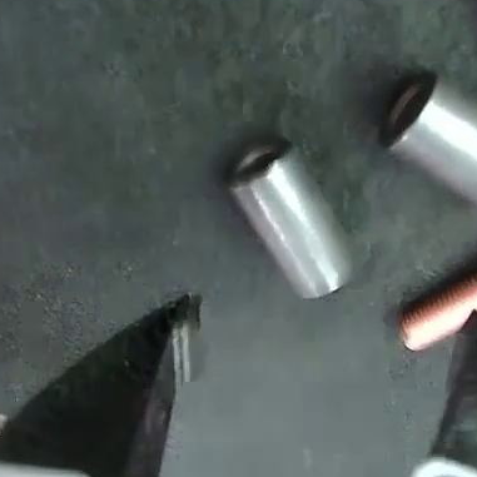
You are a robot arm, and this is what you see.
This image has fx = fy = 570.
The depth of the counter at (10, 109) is 14.2 cm.
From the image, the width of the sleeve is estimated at 1.8 cm.
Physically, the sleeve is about 4.2 cm in length.
